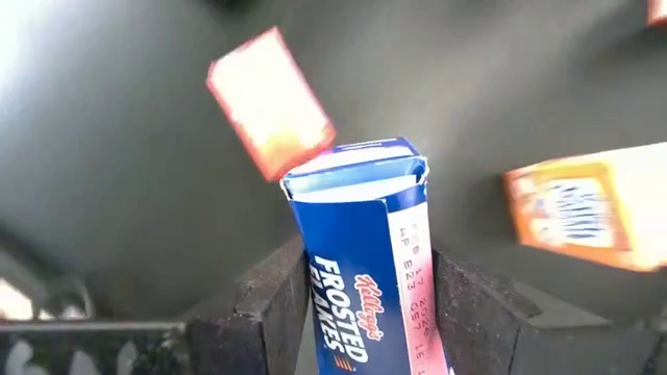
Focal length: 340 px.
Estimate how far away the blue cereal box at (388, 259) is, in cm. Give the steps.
True size ≈ 3.2 cm
Edge pixels: (310, 269), (431, 255)
Size in pixels = √((431 - 310)² + (269 - 255)²) = 122 px
Distance = focal length × true size / size in pixels = 340 × 3.2 / 122 = 8.9 cm
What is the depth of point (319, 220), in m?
0.09
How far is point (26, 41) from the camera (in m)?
0.30
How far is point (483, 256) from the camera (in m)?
0.33
